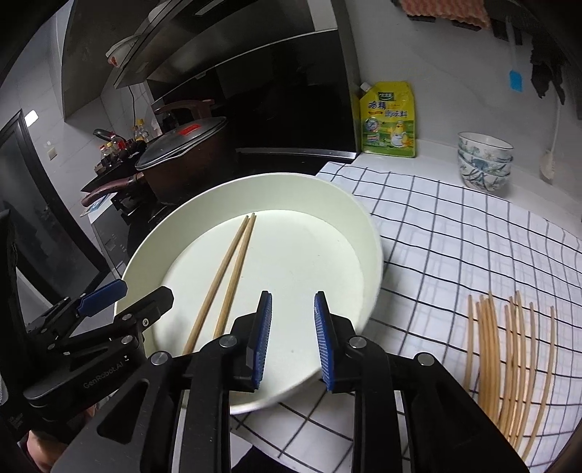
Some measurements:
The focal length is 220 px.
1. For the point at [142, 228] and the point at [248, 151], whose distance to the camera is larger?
I'd go with the point at [248, 151].
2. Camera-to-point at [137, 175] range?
About 34cm.
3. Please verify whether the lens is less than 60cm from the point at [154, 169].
yes
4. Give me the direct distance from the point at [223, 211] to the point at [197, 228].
About 5cm, straight-line.
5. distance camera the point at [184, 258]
Depth: 30cm.
